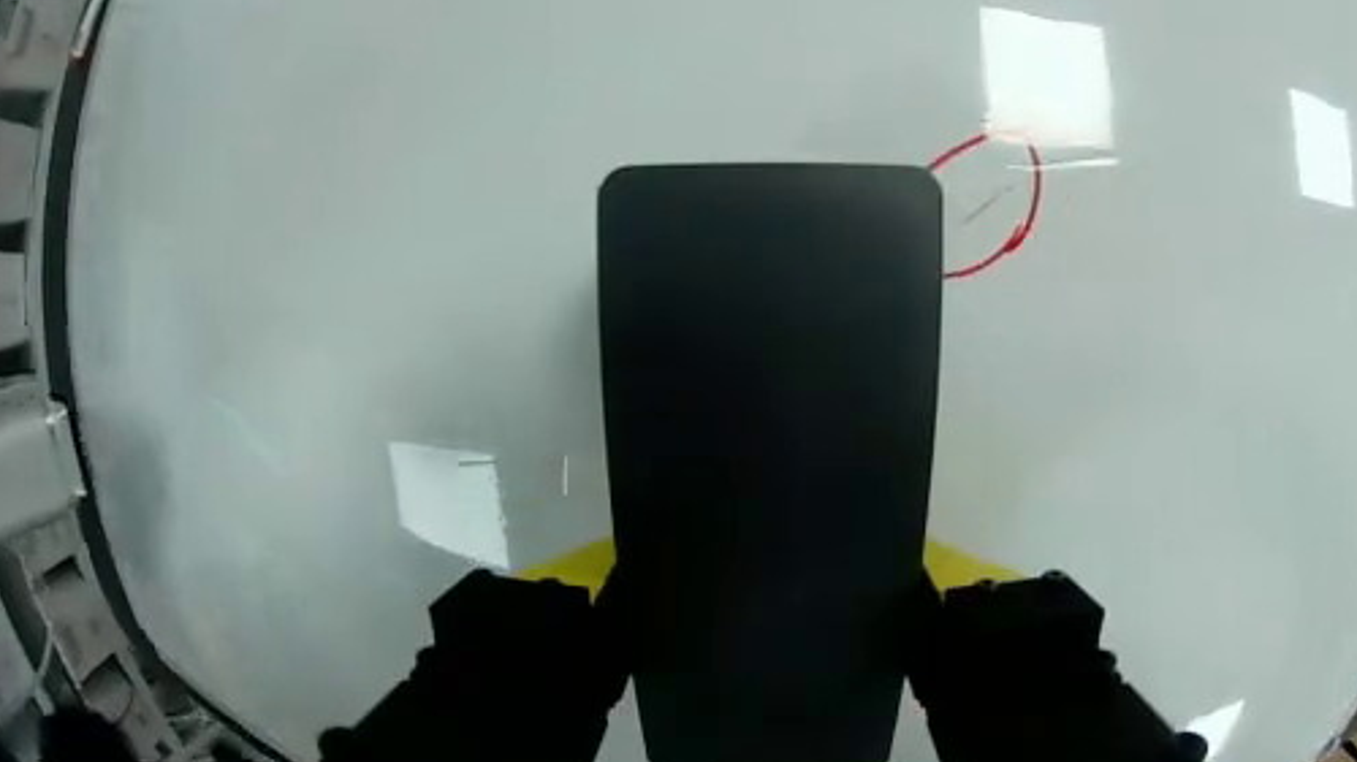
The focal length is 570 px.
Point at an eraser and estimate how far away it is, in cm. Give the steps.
Pixel: (772, 462)
Edges: (609, 469), (932, 469)
Size in the image = 932 - 609 = 323 px
Actual size: about 4.9 cm
Distance = focal length * actual size / size in the image = 570 * 4.9 / 323 = 8.6 cm
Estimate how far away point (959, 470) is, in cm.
13.9
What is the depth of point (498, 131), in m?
0.14
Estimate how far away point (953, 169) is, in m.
0.13
